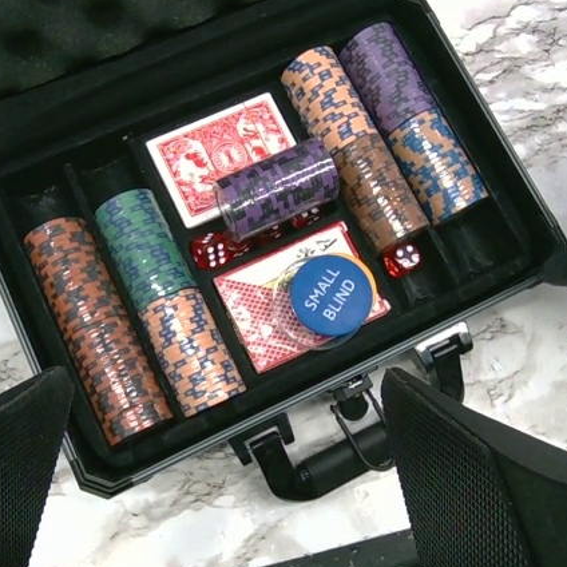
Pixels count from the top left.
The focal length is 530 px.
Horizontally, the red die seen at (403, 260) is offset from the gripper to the right.
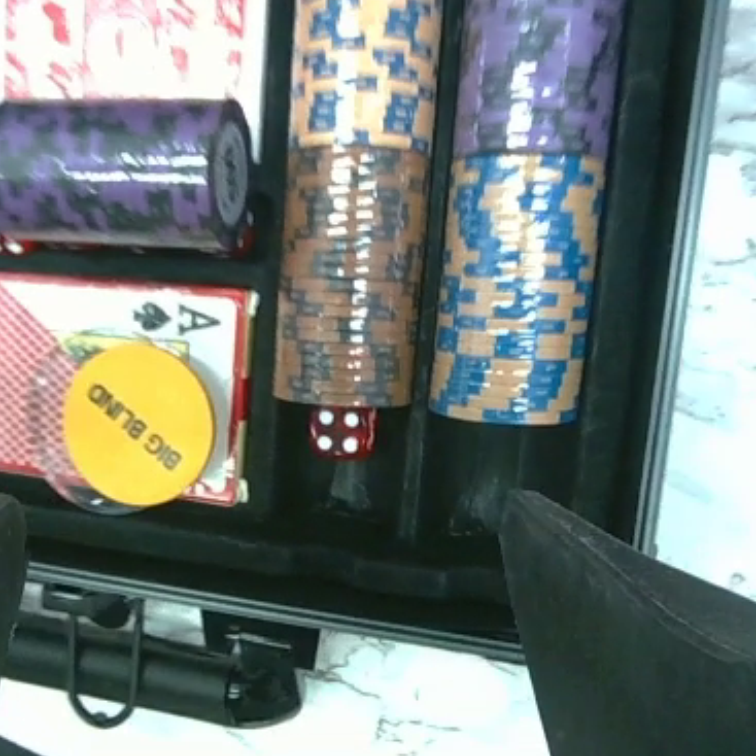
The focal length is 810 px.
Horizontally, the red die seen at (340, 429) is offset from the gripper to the right.
